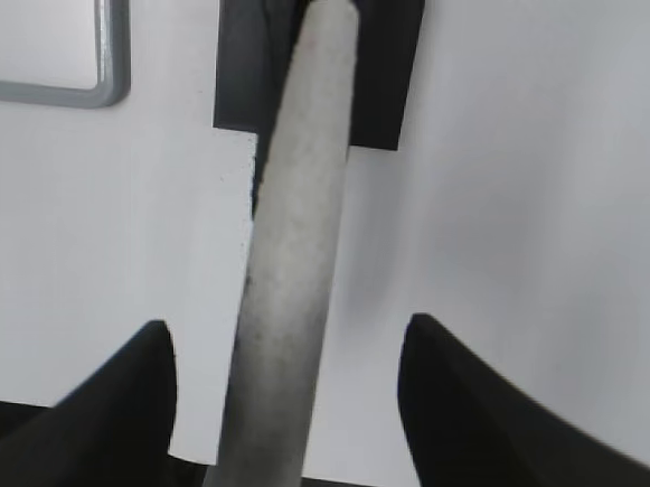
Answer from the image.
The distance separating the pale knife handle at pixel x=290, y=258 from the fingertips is 3.3 centimetres.
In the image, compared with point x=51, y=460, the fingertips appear higher.
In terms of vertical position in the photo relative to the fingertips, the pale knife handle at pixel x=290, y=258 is further up.
